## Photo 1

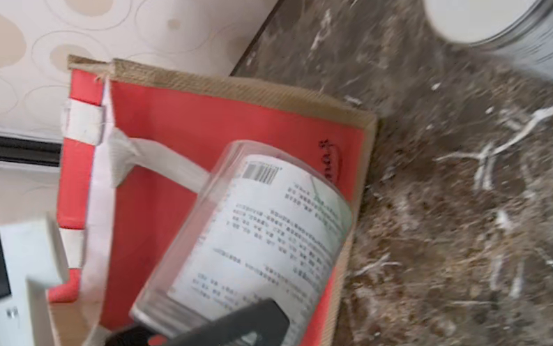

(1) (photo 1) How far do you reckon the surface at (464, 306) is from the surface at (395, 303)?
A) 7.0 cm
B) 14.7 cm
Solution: A
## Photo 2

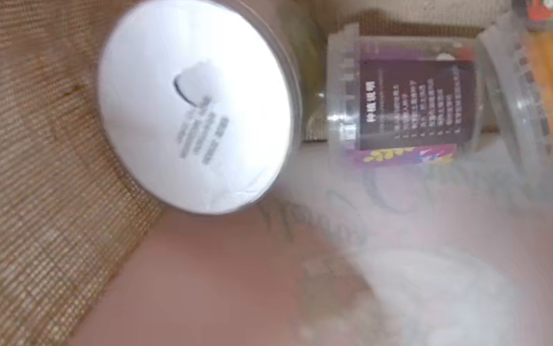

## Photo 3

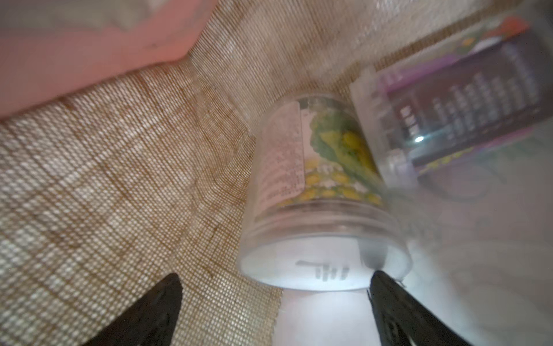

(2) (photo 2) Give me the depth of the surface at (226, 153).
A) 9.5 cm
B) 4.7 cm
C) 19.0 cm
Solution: C
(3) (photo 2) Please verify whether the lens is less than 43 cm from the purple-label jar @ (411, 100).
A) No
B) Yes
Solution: B
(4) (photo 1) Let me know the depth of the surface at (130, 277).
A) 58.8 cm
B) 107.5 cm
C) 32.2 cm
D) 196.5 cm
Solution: C
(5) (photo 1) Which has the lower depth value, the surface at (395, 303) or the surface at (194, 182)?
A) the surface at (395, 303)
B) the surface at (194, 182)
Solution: B
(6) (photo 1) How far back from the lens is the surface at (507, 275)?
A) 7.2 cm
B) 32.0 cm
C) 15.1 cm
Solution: B
